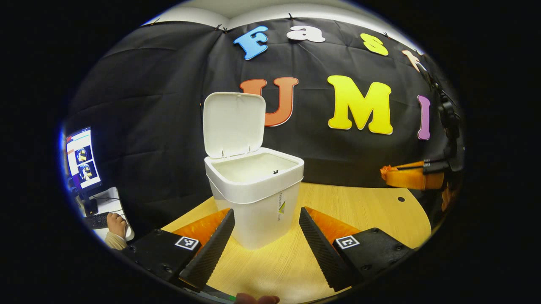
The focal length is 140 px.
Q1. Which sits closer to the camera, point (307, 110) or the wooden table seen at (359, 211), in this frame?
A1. Depth-wise, of point (307, 110) and the wooden table seen at (359, 211), the nearer is the wooden table seen at (359, 211).

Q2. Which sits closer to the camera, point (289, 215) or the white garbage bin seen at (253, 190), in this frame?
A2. Depth-wise, of point (289, 215) and the white garbage bin seen at (253, 190), the nearer is the white garbage bin seen at (253, 190).

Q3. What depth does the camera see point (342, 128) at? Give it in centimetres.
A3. Measured from the camera, point (342, 128) is 54.3 centimetres away.

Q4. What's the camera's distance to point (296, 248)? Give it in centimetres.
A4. The distance from the camera to point (296, 248) is 31.5 centimetres.

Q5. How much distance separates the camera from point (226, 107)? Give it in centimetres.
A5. The range from the camera to point (226, 107) is 31.6 centimetres.

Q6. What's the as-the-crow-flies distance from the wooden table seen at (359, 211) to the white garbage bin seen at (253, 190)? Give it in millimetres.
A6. The wooden table seen at (359, 211) and the white garbage bin seen at (253, 190) are 503 millimetres apart.

